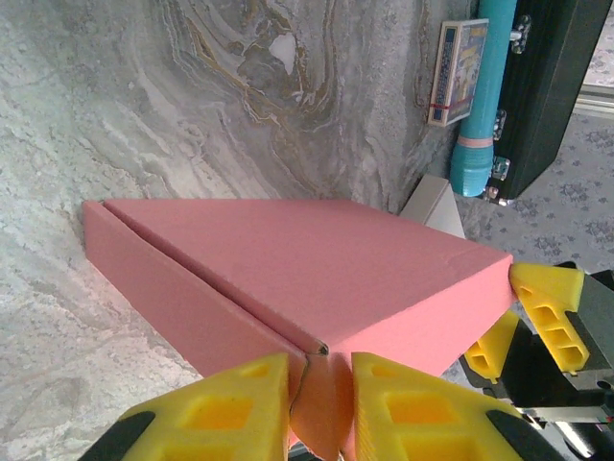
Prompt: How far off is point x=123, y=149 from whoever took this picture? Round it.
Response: 16 cm or so.

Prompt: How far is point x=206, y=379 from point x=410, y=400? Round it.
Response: Around 4 cm, point to point.

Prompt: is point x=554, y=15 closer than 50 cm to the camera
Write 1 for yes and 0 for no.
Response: 1

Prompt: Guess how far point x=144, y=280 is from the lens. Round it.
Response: I'd say 14 cm.

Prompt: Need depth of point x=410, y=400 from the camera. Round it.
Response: Estimated at 7 cm.

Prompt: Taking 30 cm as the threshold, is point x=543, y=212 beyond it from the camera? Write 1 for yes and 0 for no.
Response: 1

